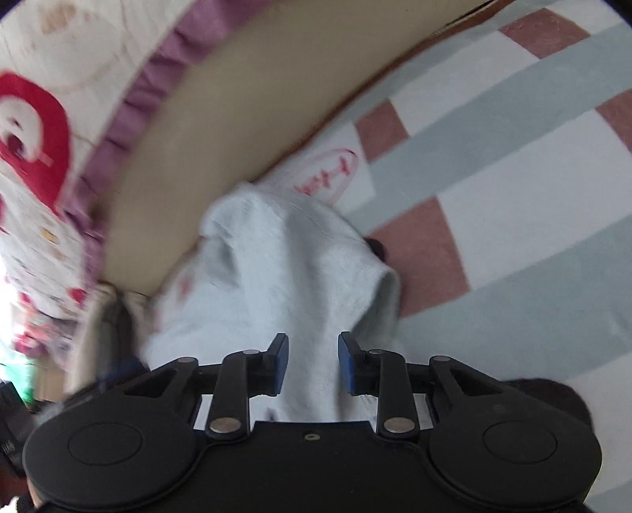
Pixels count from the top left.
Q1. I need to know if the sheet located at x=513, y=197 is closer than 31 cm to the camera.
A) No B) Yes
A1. B) Yes

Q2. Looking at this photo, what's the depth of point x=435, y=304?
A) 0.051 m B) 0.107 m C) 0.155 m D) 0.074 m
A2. C) 0.155 m

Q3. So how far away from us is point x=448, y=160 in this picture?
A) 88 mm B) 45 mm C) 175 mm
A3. C) 175 mm

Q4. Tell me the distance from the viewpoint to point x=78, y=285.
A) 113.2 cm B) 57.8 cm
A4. B) 57.8 cm

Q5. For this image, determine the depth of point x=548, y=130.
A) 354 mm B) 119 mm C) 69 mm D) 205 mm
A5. B) 119 mm

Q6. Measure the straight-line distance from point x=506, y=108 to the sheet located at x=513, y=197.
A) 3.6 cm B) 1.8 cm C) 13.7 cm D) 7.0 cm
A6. D) 7.0 cm

